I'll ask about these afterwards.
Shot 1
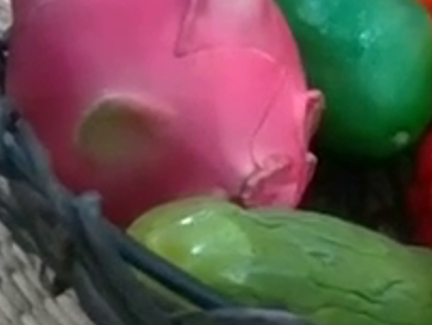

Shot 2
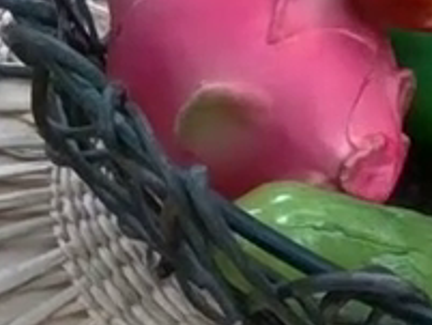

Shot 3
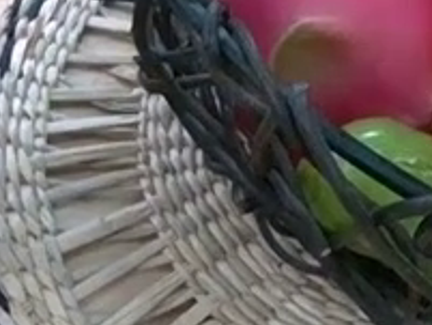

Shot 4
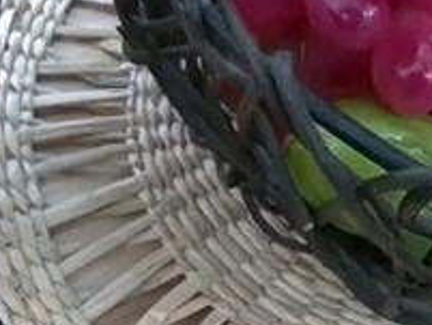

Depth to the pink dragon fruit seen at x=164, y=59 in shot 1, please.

about 0.180 m

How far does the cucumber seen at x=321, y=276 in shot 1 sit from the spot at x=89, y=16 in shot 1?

about 0.087 m

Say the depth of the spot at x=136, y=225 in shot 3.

about 0.242 m

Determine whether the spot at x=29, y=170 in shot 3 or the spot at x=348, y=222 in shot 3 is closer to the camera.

the spot at x=348, y=222 in shot 3

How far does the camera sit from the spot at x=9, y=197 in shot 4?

about 0.233 m

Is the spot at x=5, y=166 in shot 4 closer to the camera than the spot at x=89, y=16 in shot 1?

no

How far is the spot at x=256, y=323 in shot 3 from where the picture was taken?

about 0.220 m

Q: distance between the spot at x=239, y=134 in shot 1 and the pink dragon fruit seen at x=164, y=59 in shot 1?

about 0.026 m

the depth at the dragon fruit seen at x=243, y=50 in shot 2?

about 0.186 m

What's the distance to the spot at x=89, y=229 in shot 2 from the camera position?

about 0.253 m

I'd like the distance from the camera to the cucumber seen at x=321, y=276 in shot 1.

about 0.164 m

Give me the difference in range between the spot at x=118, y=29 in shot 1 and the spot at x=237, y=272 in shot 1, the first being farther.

about 0.030 m

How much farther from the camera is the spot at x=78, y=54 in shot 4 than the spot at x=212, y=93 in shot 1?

0.100 m

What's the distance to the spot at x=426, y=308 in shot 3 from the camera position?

about 0.153 m

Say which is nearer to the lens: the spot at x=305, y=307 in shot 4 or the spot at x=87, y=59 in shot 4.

the spot at x=305, y=307 in shot 4

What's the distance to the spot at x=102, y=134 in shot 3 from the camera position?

about 0.265 m

